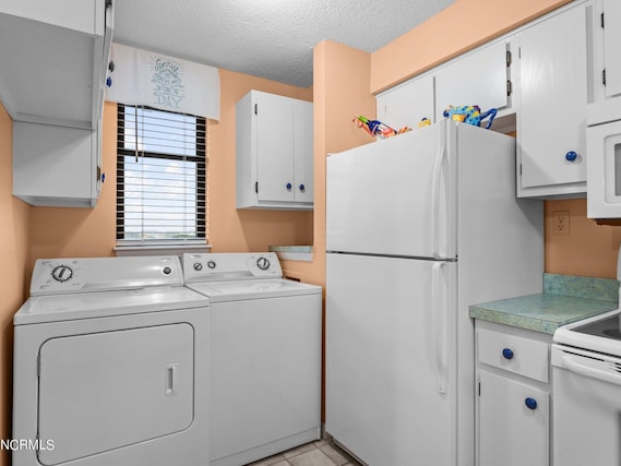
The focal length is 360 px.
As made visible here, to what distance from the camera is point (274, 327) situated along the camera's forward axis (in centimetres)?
211

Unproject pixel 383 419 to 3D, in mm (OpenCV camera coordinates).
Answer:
(365, 933, 1822)

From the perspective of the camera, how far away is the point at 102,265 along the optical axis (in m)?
2.21

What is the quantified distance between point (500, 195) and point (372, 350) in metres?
0.99

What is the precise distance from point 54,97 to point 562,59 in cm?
215

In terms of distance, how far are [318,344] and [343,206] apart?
881mm

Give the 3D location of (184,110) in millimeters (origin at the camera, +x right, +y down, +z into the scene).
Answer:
(-965, -939, 2778)

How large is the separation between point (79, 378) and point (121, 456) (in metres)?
0.42

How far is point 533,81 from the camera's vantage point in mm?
1750

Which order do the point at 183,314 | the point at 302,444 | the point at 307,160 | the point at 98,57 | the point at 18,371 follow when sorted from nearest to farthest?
the point at 98,57
the point at 18,371
the point at 183,314
the point at 302,444
the point at 307,160

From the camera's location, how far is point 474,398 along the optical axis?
62.5 inches

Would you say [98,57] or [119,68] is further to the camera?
[119,68]

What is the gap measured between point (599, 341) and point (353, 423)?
131cm

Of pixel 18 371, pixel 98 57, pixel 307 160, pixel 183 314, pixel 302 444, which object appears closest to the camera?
pixel 98 57

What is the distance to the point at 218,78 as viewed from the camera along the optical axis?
9.57 ft

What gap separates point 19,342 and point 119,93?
179cm

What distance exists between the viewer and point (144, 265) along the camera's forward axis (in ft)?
7.67

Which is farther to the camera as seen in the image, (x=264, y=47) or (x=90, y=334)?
(x=264, y=47)

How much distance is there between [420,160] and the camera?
164 cm

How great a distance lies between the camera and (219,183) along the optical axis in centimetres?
294

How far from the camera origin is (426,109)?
225 cm

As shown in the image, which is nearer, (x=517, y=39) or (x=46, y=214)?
(x=517, y=39)

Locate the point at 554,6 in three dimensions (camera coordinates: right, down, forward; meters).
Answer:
(1.11, -1.03, 1.66)
